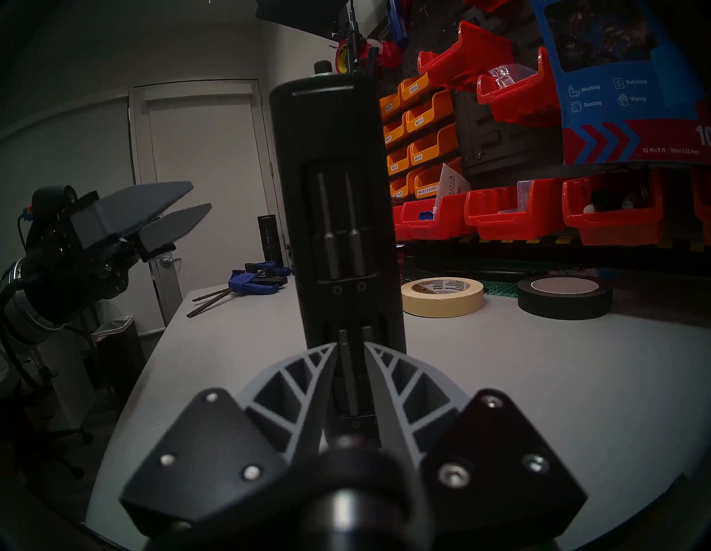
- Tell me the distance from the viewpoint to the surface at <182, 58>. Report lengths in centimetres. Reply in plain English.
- The depth of the surface at <182, 58> is 186.4 centimetres.
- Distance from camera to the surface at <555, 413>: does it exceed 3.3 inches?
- Yes.
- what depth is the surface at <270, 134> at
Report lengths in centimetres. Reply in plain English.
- In this image, the depth of the surface at <270, 134> is roughly 228.9 centimetres.
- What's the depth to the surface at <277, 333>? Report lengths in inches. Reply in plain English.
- The distance between the lens and the surface at <277, 333> is 14.2 inches.
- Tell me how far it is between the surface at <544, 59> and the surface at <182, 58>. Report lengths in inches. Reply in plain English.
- The distance separating the surface at <544, 59> and the surface at <182, 58> is roughly 109.1 inches.
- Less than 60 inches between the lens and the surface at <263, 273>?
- Yes.
